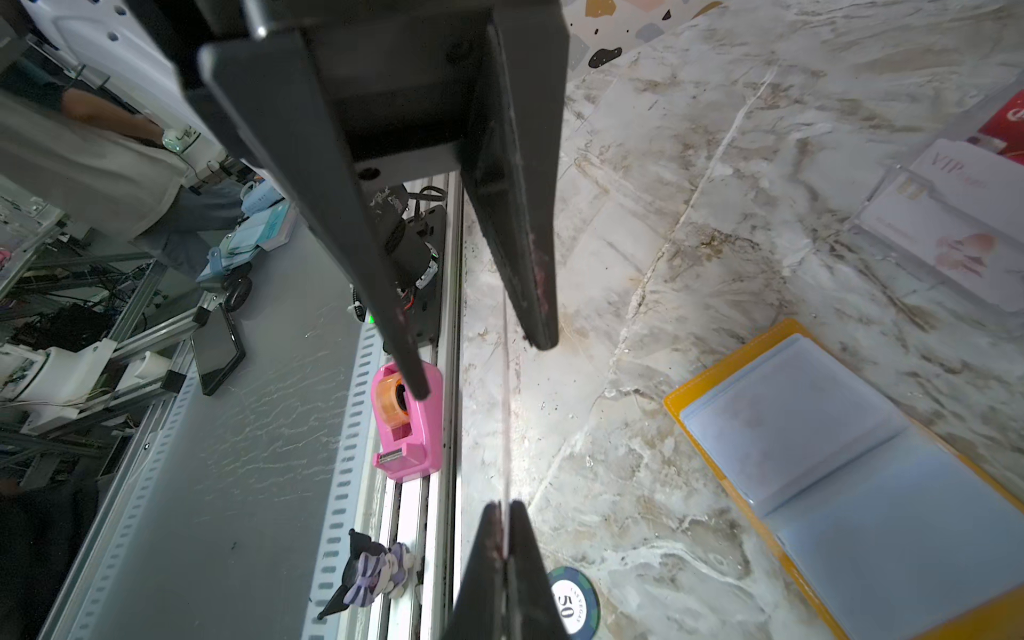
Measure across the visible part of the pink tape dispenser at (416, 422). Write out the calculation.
True span ≈ 5.8 cm
Opposite edges: (376, 422), (441, 422)
Span in pixels = 441 - 376 = 65 px
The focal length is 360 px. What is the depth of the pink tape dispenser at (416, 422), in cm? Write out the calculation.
Distance from the camera = focal length * true span / span in pixels = 360 * 5.8 / 65 = 32.1 cm
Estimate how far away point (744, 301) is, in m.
0.272
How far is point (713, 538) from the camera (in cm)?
21.7
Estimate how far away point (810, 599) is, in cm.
18.5
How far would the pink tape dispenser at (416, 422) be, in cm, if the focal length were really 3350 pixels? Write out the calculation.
Distance from the camera = focal length * true span / span in pixels = 3350 * 5.8 / 65 = 298.9 cm
